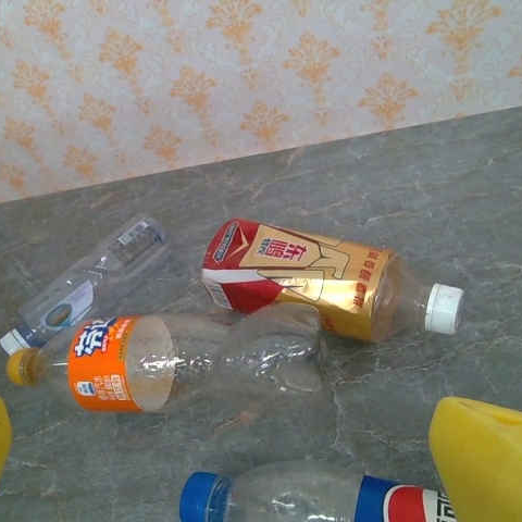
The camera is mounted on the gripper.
If this photo were placed immediately to the left of another photo, would the white cap at pixel (443, 318) be closer to the join than to this photo's outer edge? -> yes
To centre the white cap at pixel (443, 318) in a zoomed-in view, which direction should the view window pan, right or left? -> right
